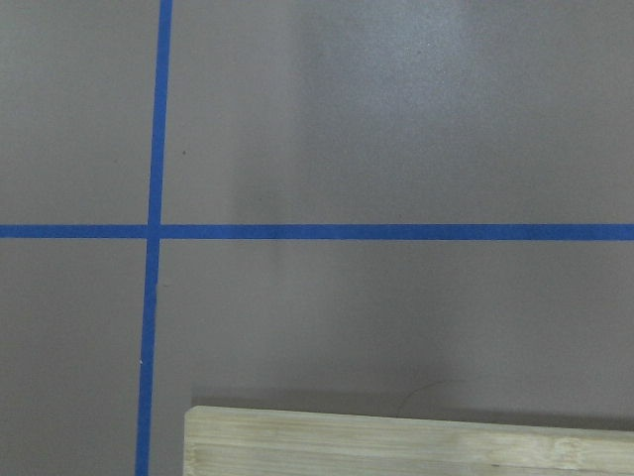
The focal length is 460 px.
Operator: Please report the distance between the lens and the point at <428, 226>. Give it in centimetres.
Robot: 29.9 centimetres
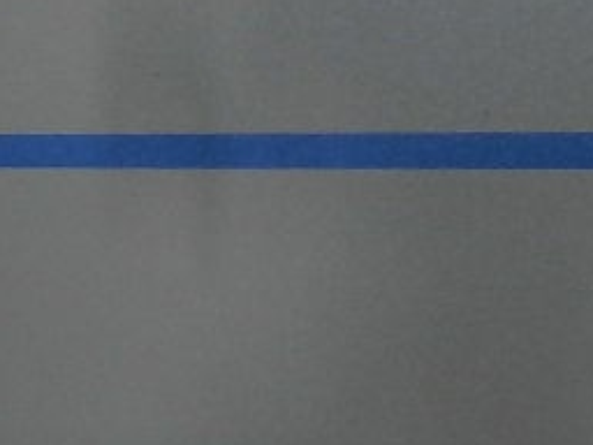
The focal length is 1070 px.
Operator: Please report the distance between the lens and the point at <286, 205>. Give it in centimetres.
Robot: 30.8 centimetres
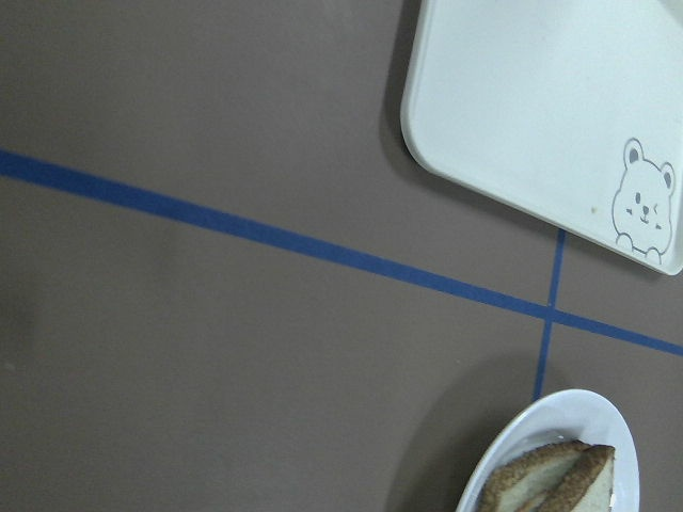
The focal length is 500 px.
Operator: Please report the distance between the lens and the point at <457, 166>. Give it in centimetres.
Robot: 31.7 centimetres
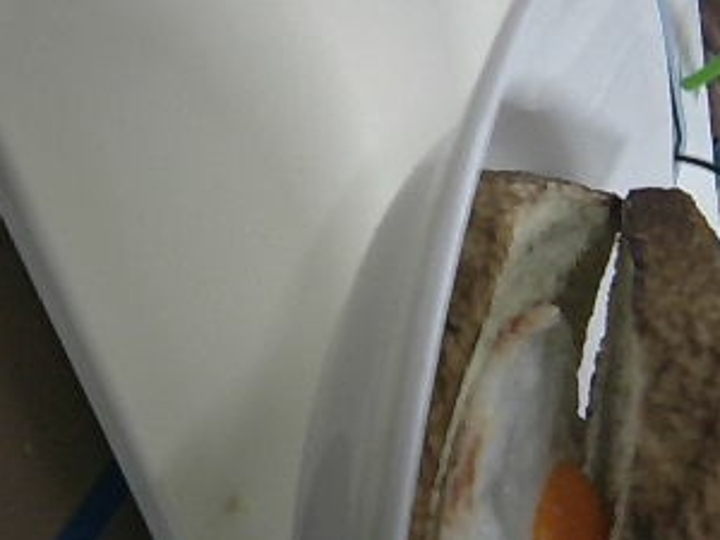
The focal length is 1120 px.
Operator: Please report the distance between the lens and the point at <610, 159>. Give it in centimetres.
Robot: 25.5 centimetres
